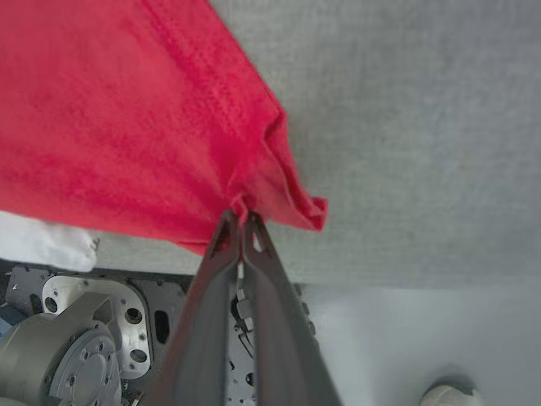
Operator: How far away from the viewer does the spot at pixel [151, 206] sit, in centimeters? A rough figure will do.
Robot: Somewhere near 12 cm.
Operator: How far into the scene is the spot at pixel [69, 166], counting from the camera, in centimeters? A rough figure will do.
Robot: The camera is 12 cm from the spot at pixel [69, 166].
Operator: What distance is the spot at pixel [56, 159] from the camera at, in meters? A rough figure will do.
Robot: Close to 0.12 m.
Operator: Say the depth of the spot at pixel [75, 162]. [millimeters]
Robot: I'd estimate 120 mm.
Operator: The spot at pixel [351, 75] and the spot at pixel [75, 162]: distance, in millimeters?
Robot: About 127 mm.
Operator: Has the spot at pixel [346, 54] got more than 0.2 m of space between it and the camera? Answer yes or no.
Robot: No
